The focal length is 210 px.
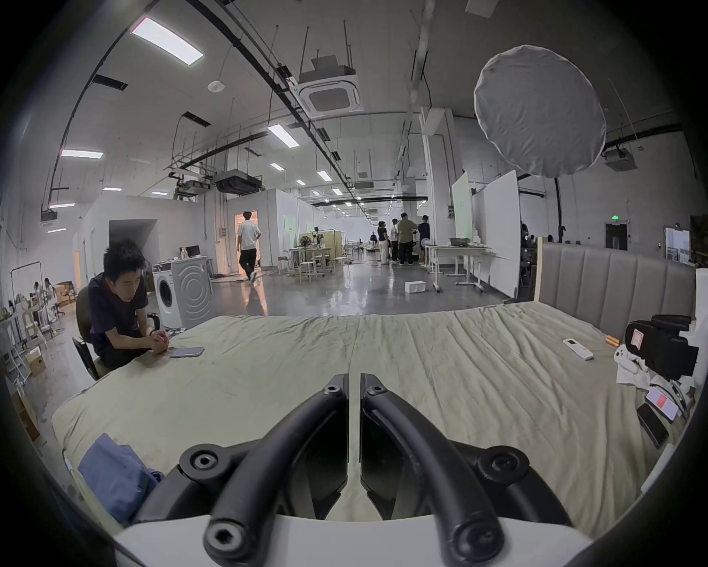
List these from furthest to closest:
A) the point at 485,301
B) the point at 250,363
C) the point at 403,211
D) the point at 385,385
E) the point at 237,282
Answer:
the point at 403,211 > the point at 237,282 > the point at 485,301 > the point at 250,363 > the point at 385,385

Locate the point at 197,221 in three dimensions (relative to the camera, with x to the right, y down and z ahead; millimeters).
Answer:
(-5738, -2295, 6082)

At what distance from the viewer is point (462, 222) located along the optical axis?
3.899m

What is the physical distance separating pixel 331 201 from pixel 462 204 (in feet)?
16.419

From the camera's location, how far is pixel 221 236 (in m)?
6.522

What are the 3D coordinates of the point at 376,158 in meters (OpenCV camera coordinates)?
(0.871, -4.949, 7.323)

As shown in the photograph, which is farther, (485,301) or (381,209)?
(381,209)

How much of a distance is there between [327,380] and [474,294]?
123.63 inches

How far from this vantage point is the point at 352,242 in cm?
745.5

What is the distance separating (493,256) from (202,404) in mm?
3775

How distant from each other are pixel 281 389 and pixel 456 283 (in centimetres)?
388.0

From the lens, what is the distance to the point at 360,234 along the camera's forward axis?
7.382 meters

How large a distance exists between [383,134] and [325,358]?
301.19 inches

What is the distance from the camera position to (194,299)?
81.24 inches

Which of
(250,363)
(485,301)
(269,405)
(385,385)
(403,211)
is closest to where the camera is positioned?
(269,405)

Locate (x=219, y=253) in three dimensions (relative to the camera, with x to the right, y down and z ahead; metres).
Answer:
(-4.818, -1.092, 6.463)

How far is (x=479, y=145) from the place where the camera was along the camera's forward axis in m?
5.334

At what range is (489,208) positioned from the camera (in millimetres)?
2943

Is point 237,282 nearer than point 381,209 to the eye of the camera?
Yes

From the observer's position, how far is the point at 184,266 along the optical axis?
193.1 cm

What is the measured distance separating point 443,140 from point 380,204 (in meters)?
3.193

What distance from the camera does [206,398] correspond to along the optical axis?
0.418 m

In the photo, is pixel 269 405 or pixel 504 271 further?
pixel 504 271
